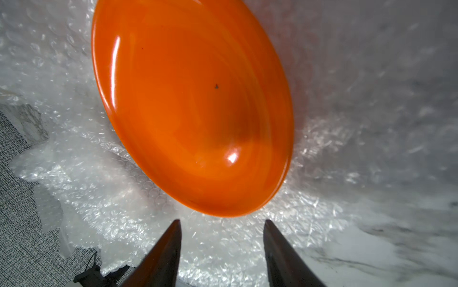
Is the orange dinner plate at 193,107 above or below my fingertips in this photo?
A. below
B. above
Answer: B
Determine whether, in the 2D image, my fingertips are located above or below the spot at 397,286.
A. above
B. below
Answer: A
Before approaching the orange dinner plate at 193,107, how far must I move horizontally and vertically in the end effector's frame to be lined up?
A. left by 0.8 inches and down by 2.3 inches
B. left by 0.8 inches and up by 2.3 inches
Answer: B
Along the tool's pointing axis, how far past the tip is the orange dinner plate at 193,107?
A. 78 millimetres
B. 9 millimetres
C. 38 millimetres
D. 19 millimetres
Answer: C
